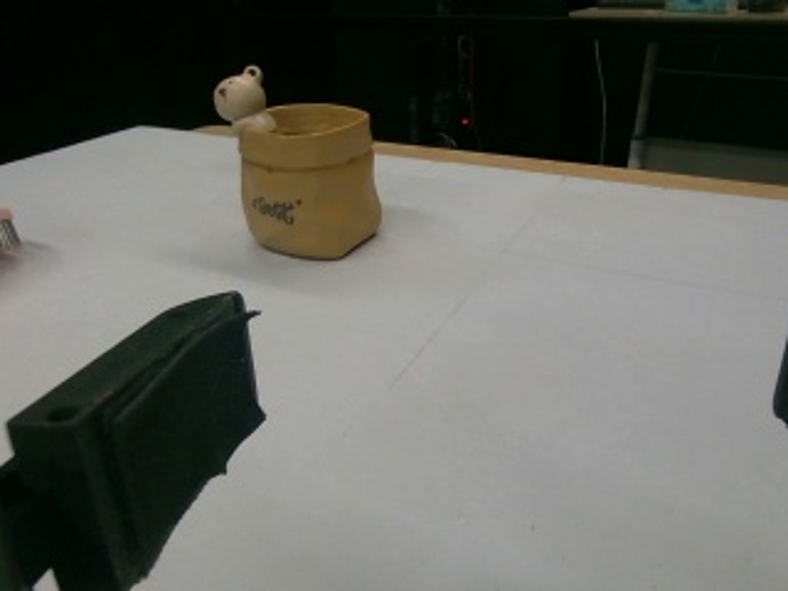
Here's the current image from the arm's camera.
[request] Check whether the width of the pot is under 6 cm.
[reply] no
